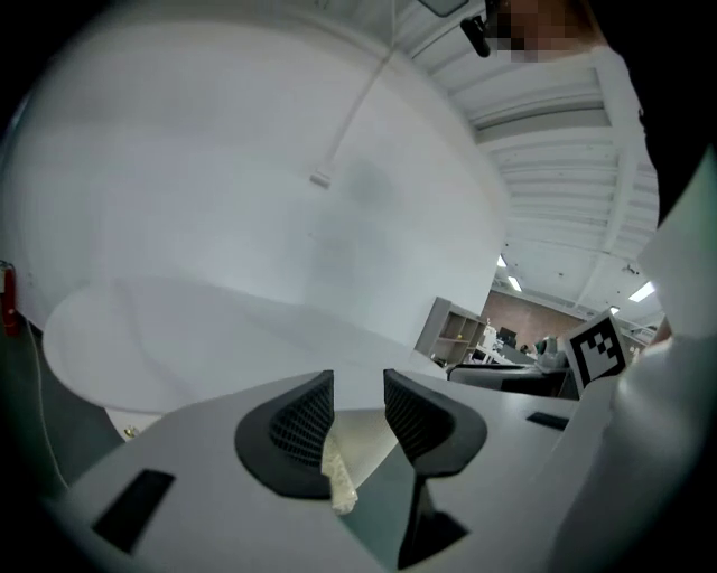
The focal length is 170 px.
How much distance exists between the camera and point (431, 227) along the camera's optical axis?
1.045 metres

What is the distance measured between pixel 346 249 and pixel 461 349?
166.9cm

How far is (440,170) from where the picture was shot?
3.188 feet

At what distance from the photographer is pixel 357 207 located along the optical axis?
2.565 feet

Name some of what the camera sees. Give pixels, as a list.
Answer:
- cushion (341, 484)

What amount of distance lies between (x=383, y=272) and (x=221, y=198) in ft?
2.791

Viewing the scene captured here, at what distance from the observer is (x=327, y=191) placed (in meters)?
0.698

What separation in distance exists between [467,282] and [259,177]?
1719 millimetres

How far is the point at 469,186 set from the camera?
3.806 ft

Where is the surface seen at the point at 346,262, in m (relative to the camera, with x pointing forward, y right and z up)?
(0.825, -0.060, 0.126)

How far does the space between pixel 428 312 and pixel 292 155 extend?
129.3 cm

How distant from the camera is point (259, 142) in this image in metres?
0.512

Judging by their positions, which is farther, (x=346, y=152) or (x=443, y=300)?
(x=443, y=300)

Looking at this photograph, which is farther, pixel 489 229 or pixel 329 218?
pixel 489 229

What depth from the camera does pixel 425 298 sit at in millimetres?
1172

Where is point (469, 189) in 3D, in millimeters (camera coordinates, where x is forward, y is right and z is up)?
(1169, 944, 839)

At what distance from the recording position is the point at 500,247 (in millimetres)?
1670

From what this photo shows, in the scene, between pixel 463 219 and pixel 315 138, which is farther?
pixel 463 219
